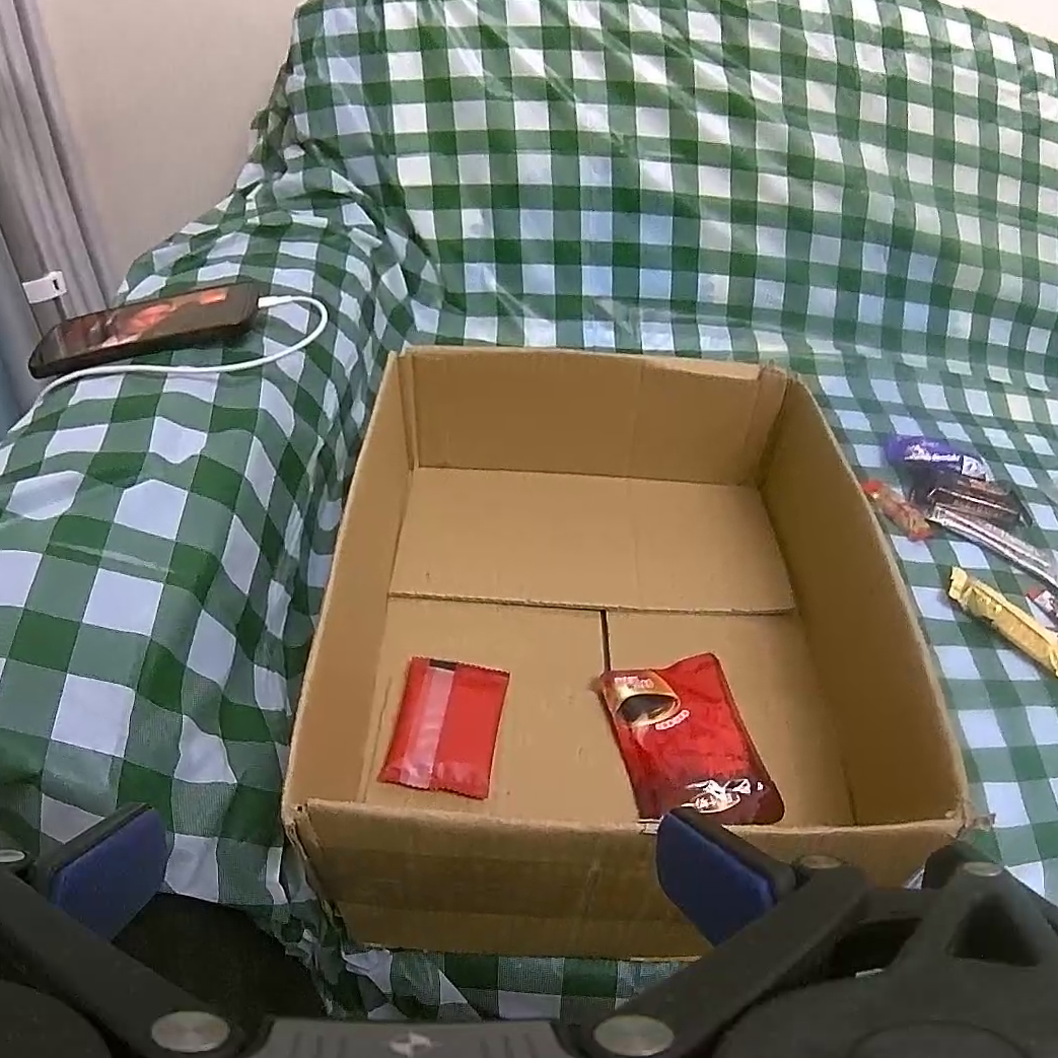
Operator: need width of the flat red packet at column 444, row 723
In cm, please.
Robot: About 5.5 centimetres.
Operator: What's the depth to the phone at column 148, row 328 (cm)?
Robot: About 45.3 centimetres.
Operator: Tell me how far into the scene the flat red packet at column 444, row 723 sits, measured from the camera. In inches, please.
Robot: About 15.7 inches.
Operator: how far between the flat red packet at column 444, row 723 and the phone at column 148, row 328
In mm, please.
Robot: About 321 millimetres.
